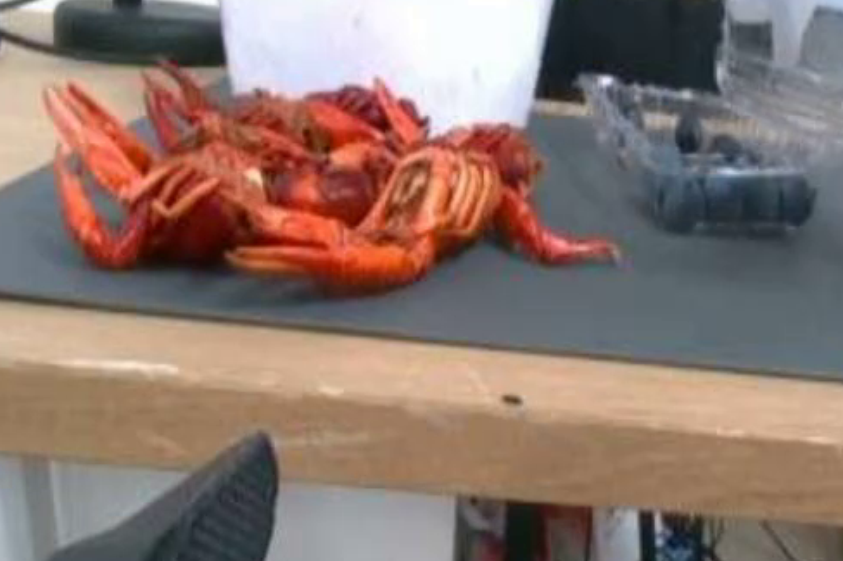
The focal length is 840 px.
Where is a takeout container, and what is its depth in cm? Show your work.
Position in the image: (329, 2)
Endpoints: (219, 7), (544, 39)
Size in the image = sqrt((544 - 219)^2 + (39 - 7)^2) = 327 px
True size: about 18.9 cm
Depth = focal length * true size / size in the image = 840 * 18.9 / 327 = 48.6 cm
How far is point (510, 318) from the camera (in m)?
0.284
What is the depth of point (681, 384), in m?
0.261
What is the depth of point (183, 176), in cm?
27.9
